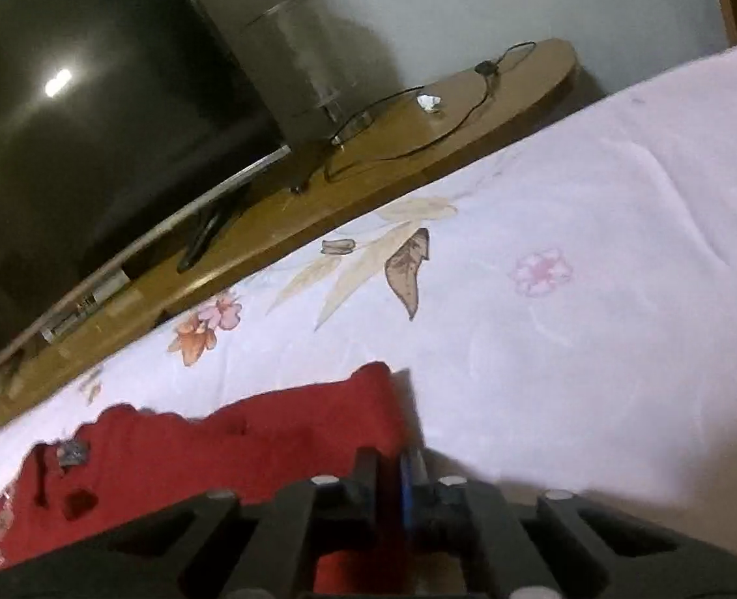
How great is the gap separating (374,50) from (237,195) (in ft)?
1.373

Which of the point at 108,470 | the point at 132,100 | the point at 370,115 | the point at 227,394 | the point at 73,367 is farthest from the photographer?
the point at 370,115

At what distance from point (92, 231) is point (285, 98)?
43.0cm

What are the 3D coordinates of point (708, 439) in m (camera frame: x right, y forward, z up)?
(0.099, 0.112, -0.038)

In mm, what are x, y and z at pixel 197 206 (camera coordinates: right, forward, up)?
(-298, 804, 166)

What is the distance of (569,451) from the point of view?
135 millimetres

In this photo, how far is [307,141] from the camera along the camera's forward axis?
848mm

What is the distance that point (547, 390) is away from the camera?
157 millimetres

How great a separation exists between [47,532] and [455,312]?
232mm

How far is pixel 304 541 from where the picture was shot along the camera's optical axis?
71mm

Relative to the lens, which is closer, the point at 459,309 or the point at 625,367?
the point at 625,367

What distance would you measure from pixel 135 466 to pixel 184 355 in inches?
4.79

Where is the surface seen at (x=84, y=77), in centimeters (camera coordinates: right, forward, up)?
(-47.2, 64.9, 38.2)

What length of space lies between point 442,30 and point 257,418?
0.959m

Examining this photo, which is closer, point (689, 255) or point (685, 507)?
point (685, 507)

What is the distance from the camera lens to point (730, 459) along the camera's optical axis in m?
0.104

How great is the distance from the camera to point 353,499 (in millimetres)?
99

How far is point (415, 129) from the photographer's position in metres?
0.735

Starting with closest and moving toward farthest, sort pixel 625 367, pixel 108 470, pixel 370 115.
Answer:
pixel 625 367 → pixel 108 470 → pixel 370 115

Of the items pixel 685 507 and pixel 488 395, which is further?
pixel 488 395

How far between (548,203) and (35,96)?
33.50 inches

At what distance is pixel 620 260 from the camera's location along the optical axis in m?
0.186

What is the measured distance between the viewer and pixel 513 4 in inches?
33.90
